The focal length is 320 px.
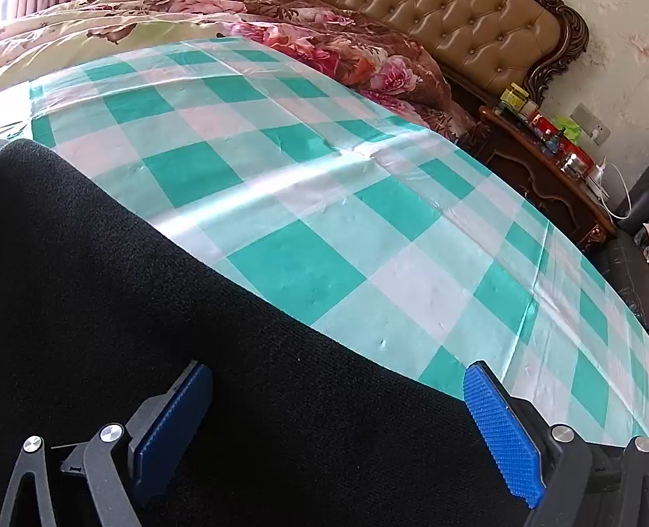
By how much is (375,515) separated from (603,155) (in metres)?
1.464

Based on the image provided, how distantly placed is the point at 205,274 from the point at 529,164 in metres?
0.963

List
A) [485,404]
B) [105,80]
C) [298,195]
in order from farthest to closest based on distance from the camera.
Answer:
1. [105,80]
2. [298,195]
3. [485,404]

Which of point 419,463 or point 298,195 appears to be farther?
point 298,195

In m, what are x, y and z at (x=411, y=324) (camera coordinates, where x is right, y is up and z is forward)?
(0.049, -0.034, 0.173)

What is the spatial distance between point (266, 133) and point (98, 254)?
19.6cm

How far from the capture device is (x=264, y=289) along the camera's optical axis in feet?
0.526

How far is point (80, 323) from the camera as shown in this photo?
0.104 metres

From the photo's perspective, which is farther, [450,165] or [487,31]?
[487,31]

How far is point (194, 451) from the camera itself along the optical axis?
3.68 inches

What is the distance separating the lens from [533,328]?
0.206 meters

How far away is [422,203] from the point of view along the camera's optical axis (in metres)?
0.263

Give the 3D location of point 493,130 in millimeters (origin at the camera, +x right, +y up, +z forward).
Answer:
(489, 400, 799)

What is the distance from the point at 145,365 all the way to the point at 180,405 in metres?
0.033

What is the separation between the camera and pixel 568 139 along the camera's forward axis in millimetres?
811

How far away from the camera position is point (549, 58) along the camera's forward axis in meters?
0.799

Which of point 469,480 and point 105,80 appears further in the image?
point 105,80

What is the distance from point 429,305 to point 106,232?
185 millimetres

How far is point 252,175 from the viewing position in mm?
226

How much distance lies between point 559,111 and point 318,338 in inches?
54.98

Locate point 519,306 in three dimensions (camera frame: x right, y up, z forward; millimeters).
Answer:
(152, -32, 217)

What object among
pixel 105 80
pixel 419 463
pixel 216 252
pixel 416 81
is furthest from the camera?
pixel 416 81

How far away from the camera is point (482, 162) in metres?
0.866
